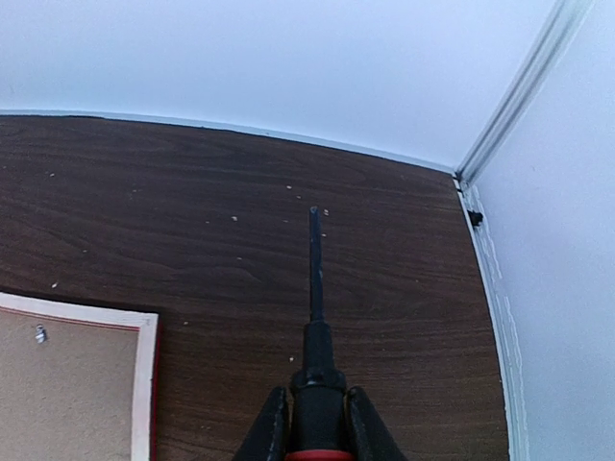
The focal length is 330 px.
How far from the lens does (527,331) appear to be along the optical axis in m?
0.360

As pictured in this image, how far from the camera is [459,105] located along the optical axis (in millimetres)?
456

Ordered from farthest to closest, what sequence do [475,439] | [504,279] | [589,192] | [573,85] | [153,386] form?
[504,279], [573,85], [589,192], [475,439], [153,386]

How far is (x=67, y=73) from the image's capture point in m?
0.399

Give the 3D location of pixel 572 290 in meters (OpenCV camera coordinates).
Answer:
(0.312, 0.074, 0.300)

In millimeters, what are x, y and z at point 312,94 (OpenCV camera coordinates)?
(1, -199, 459)

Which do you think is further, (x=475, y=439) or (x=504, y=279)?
(x=504, y=279)

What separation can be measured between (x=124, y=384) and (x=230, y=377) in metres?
0.098

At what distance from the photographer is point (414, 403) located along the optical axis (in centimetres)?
28.3

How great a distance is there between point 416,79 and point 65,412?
579mm

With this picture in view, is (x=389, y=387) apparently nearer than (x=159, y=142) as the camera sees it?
Yes

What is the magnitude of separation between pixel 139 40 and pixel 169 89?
0.095 m

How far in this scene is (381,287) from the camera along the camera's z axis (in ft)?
1.177

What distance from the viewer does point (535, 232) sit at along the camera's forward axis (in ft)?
1.254

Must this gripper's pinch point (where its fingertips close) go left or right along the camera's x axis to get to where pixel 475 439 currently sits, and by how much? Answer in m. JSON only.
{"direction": "right", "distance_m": 0.171}

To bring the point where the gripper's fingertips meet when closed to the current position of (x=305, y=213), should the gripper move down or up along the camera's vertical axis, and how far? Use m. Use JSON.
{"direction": "up", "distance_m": 0.073}

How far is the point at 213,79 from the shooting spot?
437mm

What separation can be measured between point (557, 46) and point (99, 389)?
690mm

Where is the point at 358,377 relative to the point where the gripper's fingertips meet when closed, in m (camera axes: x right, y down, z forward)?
(0.044, 0.090, 0.200)

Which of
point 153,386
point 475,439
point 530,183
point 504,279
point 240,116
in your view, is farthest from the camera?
point 240,116

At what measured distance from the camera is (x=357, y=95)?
1.499 feet

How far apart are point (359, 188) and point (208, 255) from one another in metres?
0.224

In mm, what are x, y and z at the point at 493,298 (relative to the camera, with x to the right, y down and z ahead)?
(264, 102, 418)

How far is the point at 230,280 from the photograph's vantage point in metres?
0.327

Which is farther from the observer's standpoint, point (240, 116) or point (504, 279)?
point (240, 116)

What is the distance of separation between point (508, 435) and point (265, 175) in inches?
17.51

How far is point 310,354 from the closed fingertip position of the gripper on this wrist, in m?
0.017
